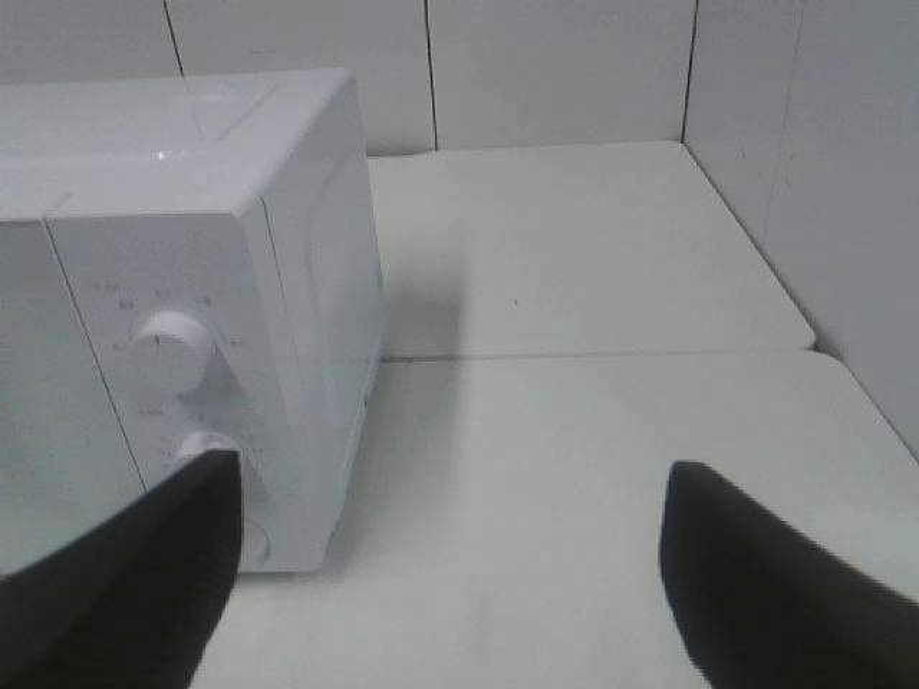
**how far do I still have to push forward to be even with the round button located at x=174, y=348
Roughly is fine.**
About 22 cm along the axis.

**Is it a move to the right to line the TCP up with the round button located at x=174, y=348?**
No.

